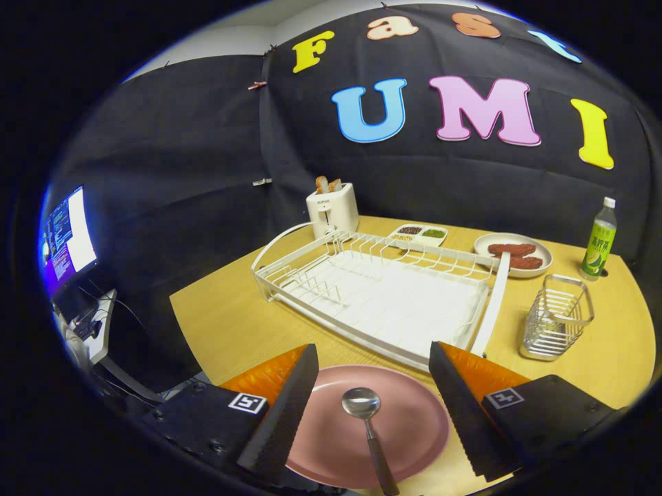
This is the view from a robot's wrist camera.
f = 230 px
Do you think the white dish rack @ (383,296) or the pink plate @ (410,423) is closer to the camera?
The pink plate.
How far is the spot at pixel (299,280) from me, looking through this camera?
498 millimetres.
Which one is deeper in the image, the spot at pixel (400,99) or the spot at pixel (248,222)?
The spot at pixel (248,222).
Give the 3D distance separating the pink plate @ (410,423) and the white dish rack @ (383,296).
257 millimetres.
